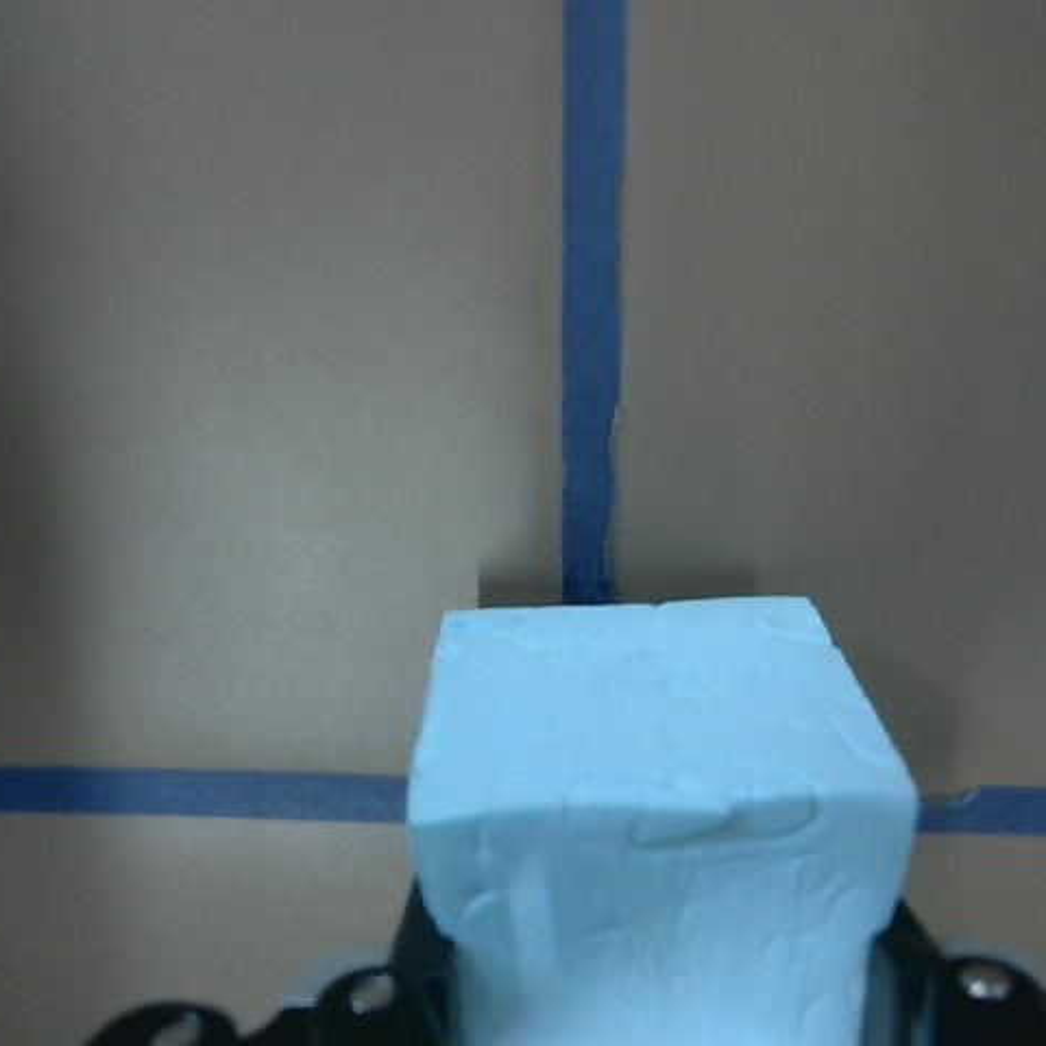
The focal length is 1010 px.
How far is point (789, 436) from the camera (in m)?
0.17
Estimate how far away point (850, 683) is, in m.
0.14
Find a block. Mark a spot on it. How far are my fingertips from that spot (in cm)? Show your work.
Where the fingertips would meet: pixel (643, 894), depth: about 16.0 cm
Block: pixel (661, 800), depth: about 11.5 cm
Ahead = object depth - fingertip depth = 11.5 - 16.0 = -4.5 cm
Right of the fingertips: about -0.1 cm
Down from the fingertips: about -2.8 cm
Total distance = sqrt(ahead^2 + right^2 + down^2) = sqrt((-4.5)^2 + (-0.1)^2 + (-2.8)^2) = 5.3 cm
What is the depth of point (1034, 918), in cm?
18.9
